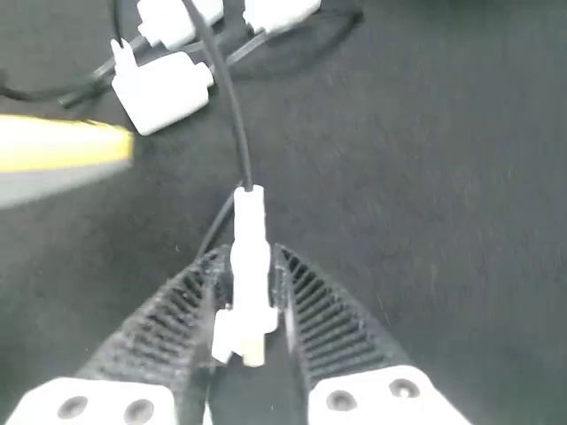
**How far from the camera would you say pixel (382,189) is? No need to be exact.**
It's 24 cm away.

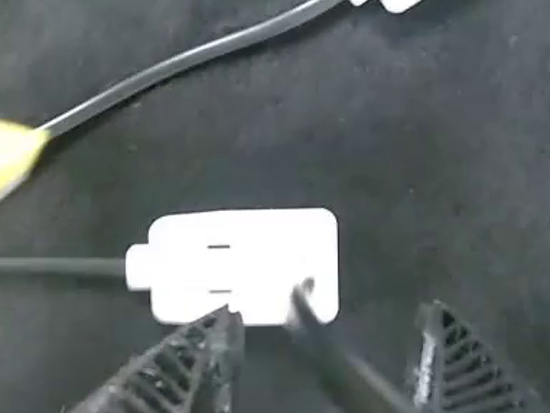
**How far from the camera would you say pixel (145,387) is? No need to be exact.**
It's 10 cm away.

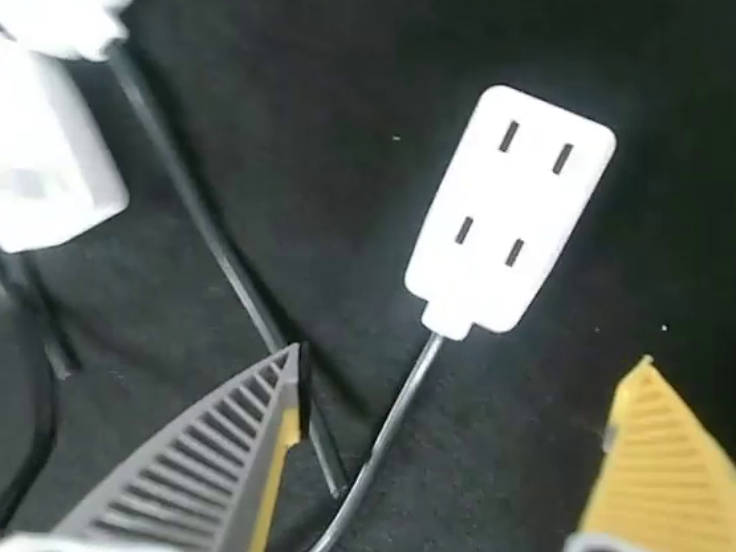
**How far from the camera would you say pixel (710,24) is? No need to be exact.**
It's 14 cm away.

